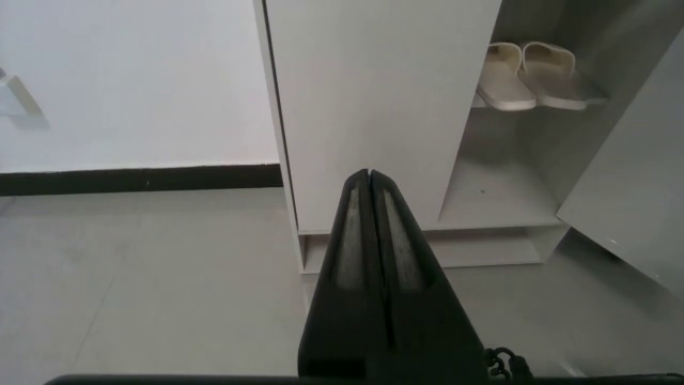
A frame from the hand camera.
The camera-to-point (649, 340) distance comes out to 27.8 inches.
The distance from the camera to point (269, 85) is 17.9 inches.
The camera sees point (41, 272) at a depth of 32.2 inches.
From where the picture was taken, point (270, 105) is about 18.7 inches away.
